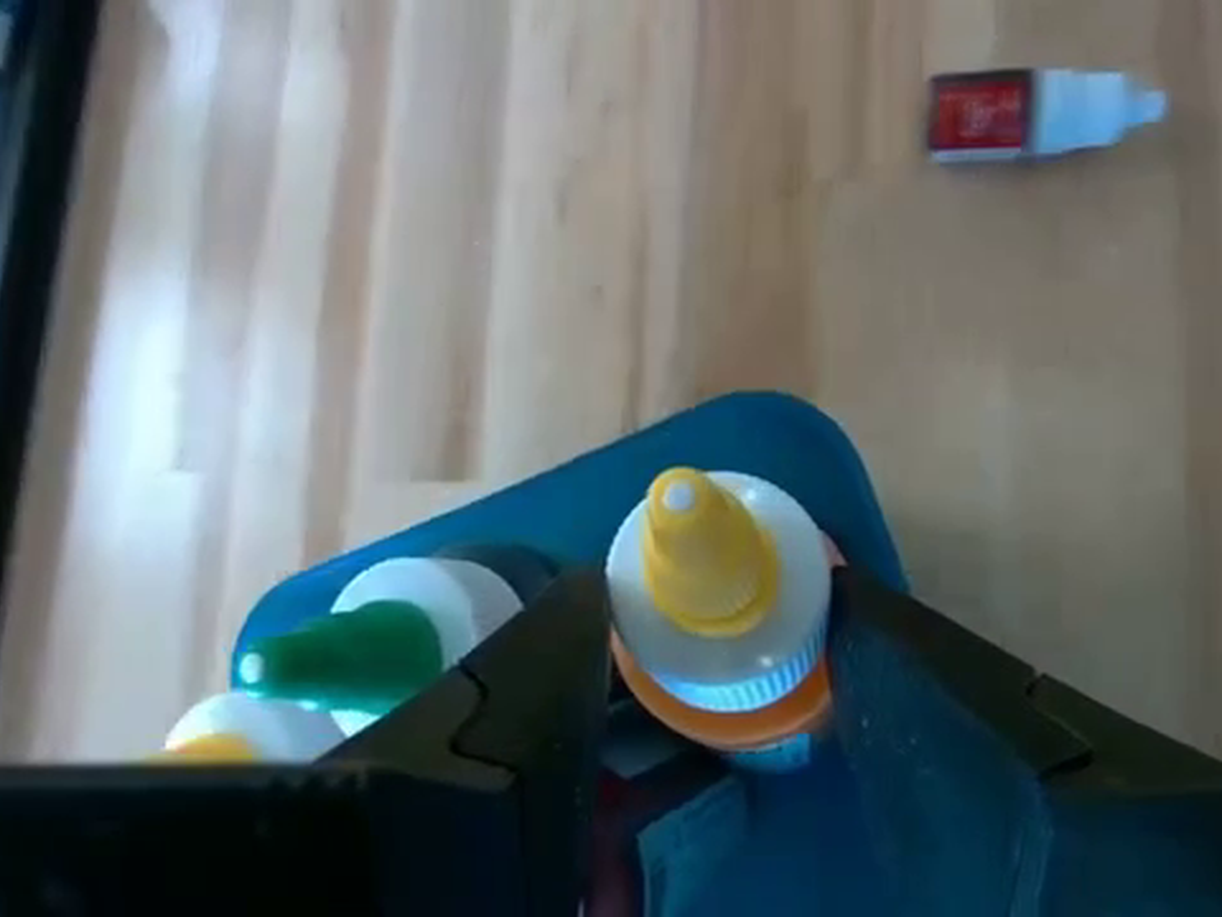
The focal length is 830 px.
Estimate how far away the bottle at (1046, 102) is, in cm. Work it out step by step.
Real span ≈ 1.8 cm
Opposite edges: (1045, 70), (1049, 157)
Span in the image = √((1049 − 1045)² + (157 − 70)²) = 87 px
Distance from the camera = focal length × real span ÷ span in the image = 830 × 1.8 ÷ 87 = 17.2 cm
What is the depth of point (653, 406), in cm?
21.1
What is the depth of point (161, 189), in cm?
28.7
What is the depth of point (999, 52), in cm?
19.7
